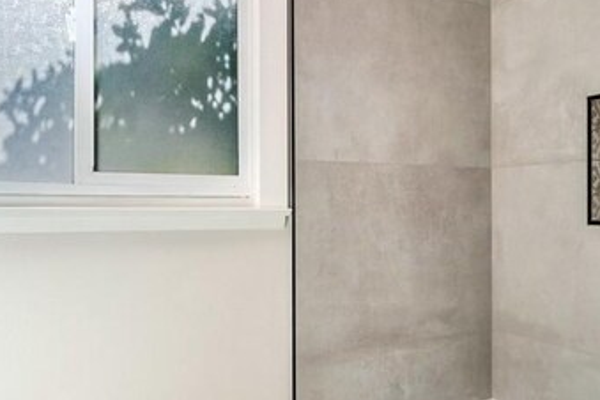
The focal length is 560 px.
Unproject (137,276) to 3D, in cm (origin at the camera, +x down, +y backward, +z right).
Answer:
(23, -173, -47)

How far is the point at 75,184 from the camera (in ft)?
5.55

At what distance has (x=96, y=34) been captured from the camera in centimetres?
174

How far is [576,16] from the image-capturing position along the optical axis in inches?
76.3

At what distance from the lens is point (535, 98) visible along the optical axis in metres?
2.09

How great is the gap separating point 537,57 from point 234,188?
124cm

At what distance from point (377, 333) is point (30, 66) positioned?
141 cm

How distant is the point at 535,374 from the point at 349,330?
2.52 feet

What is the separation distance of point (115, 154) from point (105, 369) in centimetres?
63

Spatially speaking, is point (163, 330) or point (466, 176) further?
point (466, 176)

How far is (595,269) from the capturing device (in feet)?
6.12

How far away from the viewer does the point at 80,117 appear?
170 cm

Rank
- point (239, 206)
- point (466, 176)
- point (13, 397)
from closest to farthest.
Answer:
point (13, 397), point (239, 206), point (466, 176)

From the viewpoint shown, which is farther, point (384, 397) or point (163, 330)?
point (384, 397)

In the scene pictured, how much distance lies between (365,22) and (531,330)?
52.5 inches

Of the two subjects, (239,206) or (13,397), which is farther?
(239,206)

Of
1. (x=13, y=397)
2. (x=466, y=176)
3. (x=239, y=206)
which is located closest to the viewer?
(x=13, y=397)

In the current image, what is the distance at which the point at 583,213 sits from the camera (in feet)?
6.27

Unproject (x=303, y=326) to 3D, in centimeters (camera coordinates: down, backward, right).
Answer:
(44, -194, 2)

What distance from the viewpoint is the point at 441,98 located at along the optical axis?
2191 mm

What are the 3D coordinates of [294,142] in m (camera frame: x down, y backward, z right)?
(-0.19, -1.94, -0.01)

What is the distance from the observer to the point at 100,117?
1.74 metres

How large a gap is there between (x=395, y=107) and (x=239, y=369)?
1083 millimetres
